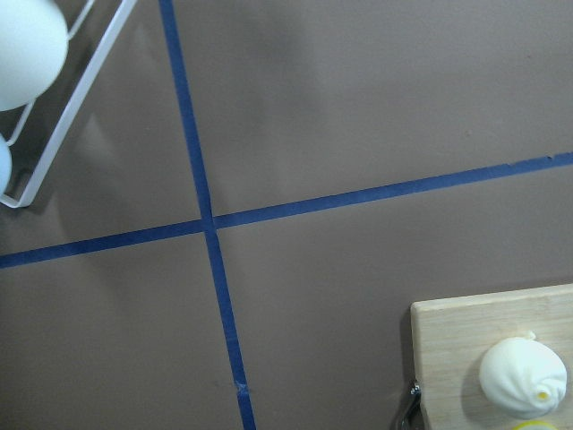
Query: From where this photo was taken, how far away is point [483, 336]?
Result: Roughly 31.9cm
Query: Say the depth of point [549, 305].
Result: Roughly 31.7cm
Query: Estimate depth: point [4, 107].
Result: Roughly 22.8cm
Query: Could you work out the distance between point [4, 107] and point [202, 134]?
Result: Roughly 12.8cm
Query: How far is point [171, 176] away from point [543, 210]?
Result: Roughly 29.1cm
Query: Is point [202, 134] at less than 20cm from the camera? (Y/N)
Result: N
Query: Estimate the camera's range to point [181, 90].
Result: Roughly 31.4cm
